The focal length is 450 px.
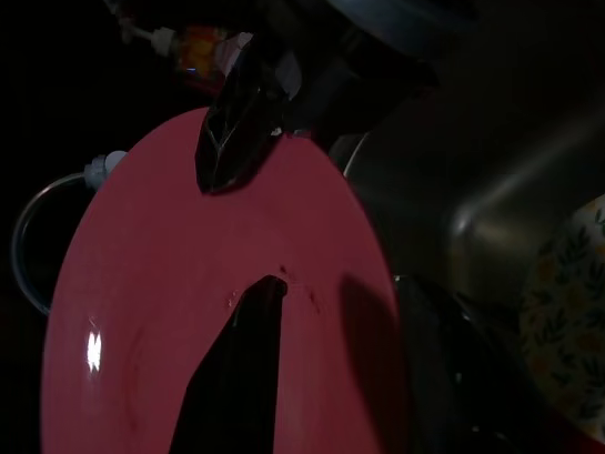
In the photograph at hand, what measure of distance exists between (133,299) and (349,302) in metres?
0.13

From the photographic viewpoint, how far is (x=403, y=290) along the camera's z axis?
9.6 centimetres

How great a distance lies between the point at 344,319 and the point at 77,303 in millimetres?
168

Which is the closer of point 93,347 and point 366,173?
point 93,347

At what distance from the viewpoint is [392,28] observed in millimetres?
120

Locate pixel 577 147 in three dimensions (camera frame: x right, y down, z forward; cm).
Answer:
(27.9, -8.1, 45.8)

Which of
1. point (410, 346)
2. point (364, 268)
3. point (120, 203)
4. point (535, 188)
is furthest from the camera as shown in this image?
point (535, 188)

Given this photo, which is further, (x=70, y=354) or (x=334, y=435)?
(x=70, y=354)

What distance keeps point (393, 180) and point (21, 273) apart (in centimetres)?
41.9

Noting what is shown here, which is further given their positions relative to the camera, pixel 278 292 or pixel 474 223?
pixel 474 223

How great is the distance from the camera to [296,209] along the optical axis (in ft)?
0.48

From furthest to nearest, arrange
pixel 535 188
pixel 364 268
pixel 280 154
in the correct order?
pixel 535 188 > pixel 280 154 > pixel 364 268

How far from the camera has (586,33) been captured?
38.4 centimetres

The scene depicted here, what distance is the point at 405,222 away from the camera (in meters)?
0.58

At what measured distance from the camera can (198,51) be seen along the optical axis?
21.67 inches

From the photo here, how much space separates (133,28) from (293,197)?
50.4 centimetres

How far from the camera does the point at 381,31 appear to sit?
0.12 m

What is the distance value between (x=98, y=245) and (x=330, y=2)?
0.552 ft

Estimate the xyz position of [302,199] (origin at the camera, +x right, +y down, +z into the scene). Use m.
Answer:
(0.000, -0.009, 0.144)

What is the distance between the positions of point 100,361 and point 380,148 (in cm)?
40.2

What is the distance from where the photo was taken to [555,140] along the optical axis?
0.47 metres

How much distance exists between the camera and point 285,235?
0.509ft

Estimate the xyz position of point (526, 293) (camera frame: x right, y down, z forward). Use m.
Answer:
(0.201, 0.060, 0.406)
